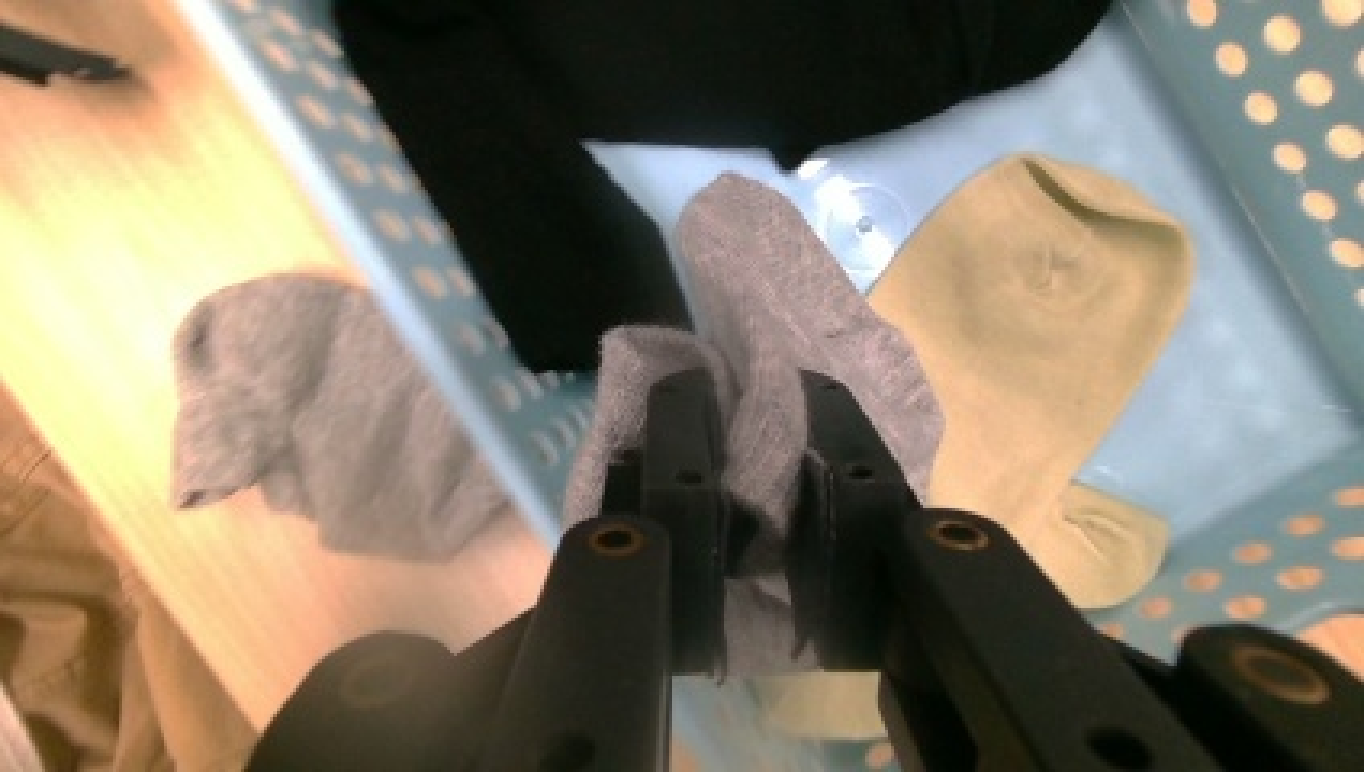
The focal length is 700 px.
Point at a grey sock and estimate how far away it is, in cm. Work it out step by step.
Location: (313, 419)
Opposite edges: (339, 284), (339, 548)
Size in the image = 548 - 284 = 264 px
Physical size ≈ 8.9 cm
Distance from the camera = focal length · physical size / size in the image = 700 · 8.9 / 264 = 23.6 cm
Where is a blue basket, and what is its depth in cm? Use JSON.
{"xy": [1201, 104], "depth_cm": 19.1}
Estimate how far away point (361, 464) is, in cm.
22.6
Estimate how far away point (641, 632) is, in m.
0.057
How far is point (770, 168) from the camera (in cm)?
21.1
